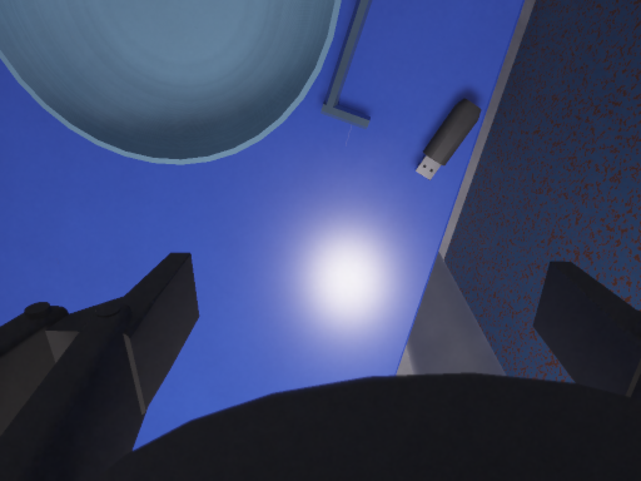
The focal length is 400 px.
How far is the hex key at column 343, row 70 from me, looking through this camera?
Maybe 23.5 centimeters.
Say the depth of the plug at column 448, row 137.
Approximately 24.5 centimeters.
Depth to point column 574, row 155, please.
Roughly 66.2 centimeters.
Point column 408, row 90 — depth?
Estimated at 24.5 centimeters.
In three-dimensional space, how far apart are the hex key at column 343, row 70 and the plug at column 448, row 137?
About 7.5 centimeters, straight-line.
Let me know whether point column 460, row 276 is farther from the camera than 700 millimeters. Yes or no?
Yes.
